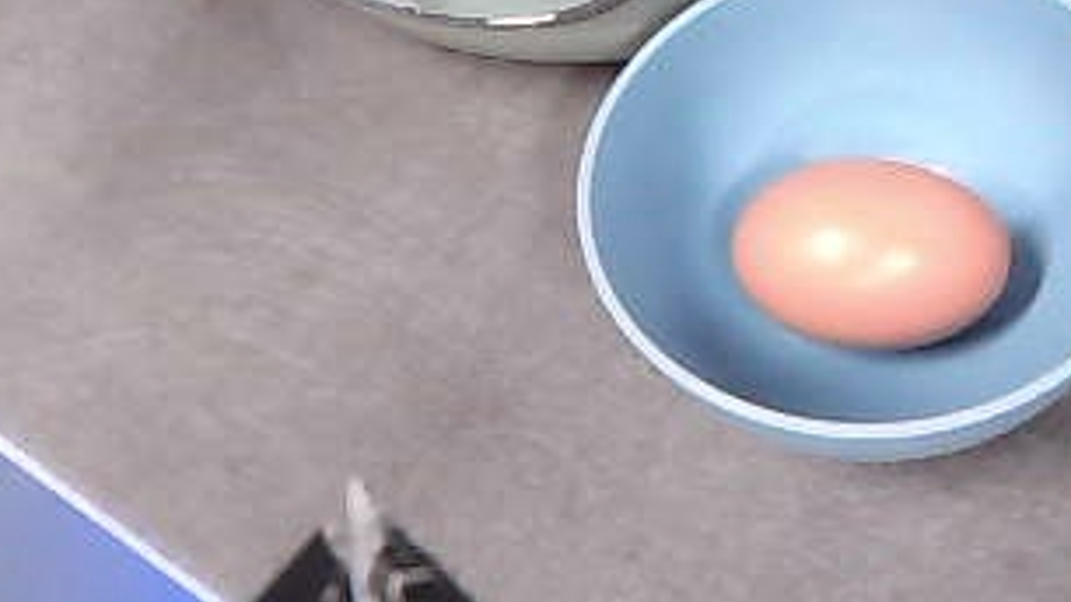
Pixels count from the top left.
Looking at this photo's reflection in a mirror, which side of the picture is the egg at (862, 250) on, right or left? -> Left
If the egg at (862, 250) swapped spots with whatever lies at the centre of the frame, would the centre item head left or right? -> Right
